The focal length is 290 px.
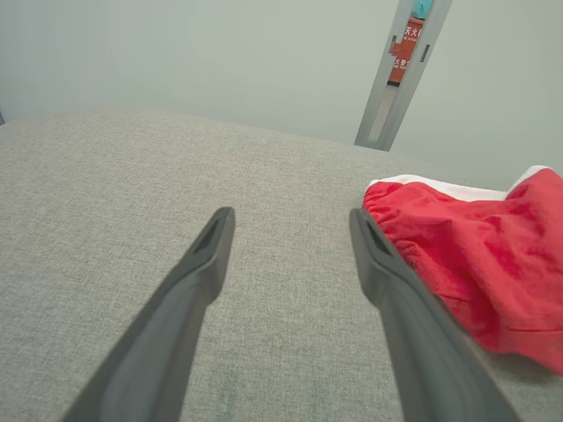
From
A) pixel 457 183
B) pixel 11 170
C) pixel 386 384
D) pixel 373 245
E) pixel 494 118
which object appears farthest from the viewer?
pixel 494 118

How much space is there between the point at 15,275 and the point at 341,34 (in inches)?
25.87

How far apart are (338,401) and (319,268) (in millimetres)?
87

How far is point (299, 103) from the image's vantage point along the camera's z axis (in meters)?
0.683

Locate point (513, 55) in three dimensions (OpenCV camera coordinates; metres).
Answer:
(0.502, -0.337, 0.583)

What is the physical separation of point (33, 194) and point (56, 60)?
2.030 feet

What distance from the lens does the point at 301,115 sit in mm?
703

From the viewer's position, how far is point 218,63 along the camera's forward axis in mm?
637

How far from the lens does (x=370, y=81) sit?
2.116ft

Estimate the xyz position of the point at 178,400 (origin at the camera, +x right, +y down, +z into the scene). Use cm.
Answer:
(-2.3, 4.3, 6.5)

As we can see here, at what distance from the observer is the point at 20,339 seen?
15.9 centimetres

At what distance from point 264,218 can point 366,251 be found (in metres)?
0.174

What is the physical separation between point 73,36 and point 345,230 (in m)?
0.755

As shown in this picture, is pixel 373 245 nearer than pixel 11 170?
Yes

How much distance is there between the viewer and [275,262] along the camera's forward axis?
8.68 inches

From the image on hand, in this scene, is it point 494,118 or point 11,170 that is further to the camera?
point 494,118

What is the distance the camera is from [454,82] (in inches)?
24.73

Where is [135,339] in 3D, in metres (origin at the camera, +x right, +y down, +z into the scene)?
(-0.031, 0.027, 0.061)

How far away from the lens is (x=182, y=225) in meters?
0.236

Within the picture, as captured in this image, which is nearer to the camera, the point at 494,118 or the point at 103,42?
the point at 103,42

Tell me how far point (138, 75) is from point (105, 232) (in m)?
0.592

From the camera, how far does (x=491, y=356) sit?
0.189 m

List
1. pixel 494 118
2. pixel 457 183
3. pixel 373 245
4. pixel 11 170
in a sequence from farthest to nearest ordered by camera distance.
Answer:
pixel 494 118, pixel 457 183, pixel 11 170, pixel 373 245
